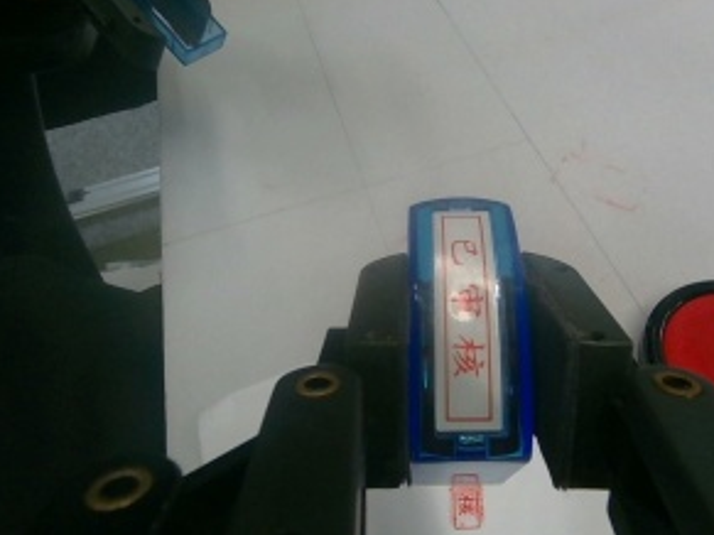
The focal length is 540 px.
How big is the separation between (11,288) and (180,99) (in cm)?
14.7

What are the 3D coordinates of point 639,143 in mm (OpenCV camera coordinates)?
(148, -65, 264)

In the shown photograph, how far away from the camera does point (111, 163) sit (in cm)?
137.6

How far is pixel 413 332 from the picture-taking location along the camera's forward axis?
0.280 feet

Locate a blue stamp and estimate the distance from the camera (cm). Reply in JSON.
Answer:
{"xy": [469, 332], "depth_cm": 8.4}

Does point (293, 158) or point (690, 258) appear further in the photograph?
point (293, 158)

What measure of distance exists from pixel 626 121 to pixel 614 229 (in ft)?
0.253

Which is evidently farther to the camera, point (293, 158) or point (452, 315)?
point (293, 158)

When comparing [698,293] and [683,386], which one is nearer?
[683,386]

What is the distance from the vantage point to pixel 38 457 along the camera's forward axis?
0.784 ft

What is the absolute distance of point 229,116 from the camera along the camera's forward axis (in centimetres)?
33.4

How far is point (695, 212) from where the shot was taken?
23.3 centimetres

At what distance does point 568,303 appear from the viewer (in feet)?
0.262

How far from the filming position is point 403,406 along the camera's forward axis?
0.252ft

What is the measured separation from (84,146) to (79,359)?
1.343m

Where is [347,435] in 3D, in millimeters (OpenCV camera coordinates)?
(-1, 19, 61)

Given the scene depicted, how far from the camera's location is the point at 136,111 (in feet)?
4.820

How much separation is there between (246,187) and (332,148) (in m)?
0.052
